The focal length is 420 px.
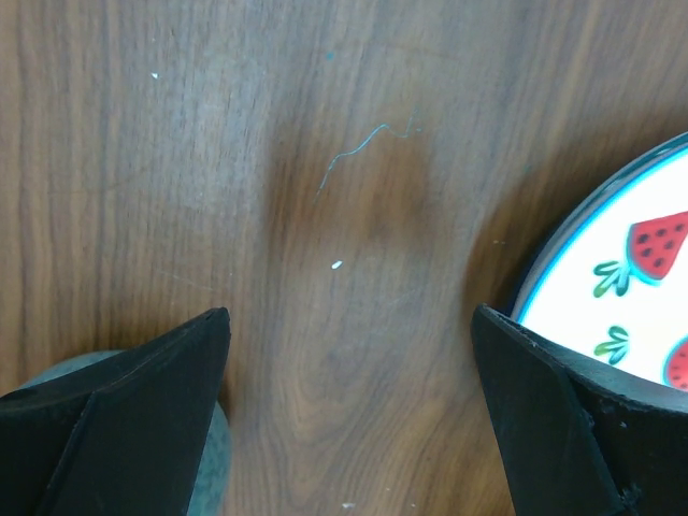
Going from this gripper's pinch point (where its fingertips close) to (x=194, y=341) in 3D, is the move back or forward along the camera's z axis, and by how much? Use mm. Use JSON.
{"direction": "back", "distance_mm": 33}

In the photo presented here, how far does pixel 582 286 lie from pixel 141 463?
17.0cm

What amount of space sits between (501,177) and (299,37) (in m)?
0.106

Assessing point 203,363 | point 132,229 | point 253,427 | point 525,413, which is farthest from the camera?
point 253,427

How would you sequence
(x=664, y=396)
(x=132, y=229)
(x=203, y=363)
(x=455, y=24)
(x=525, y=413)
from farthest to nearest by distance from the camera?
(x=132, y=229)
(x=455, y=24)
(x=203, y=363)
(x=525, y=413)
(x=664, y=396)

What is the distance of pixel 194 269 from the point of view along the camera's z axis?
201 mm

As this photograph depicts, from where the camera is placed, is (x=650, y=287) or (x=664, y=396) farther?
(x=650, y=287)

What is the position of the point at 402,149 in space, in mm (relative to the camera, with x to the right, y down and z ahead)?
(22, -51, 186)

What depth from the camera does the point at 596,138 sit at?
189 millimetres

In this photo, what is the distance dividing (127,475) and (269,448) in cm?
17.6

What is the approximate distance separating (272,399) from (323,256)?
0.290ft

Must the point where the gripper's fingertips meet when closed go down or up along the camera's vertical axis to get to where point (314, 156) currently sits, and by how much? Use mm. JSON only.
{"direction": "up", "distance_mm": 65}

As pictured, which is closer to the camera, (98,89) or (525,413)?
(525,413)

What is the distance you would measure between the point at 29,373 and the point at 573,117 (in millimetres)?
294

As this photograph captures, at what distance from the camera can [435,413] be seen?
0.796 feet

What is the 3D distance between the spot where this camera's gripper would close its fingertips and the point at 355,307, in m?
0.065

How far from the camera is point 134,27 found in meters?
0.163

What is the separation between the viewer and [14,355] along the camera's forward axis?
8.38 inches

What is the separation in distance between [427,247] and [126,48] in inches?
6.00

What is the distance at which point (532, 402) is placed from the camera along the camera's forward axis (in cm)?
9.8

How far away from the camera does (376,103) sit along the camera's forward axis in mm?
179

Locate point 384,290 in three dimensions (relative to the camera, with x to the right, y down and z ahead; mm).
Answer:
(16, 13, 211)

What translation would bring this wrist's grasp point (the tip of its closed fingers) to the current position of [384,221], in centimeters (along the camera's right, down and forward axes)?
(1.6, -3.8, 4.9)

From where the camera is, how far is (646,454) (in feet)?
0.198

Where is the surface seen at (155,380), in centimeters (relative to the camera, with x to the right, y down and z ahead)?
(-4.4, 2.6, 9.4)

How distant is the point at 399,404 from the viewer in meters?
0.239

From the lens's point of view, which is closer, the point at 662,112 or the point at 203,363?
the point at 203,363
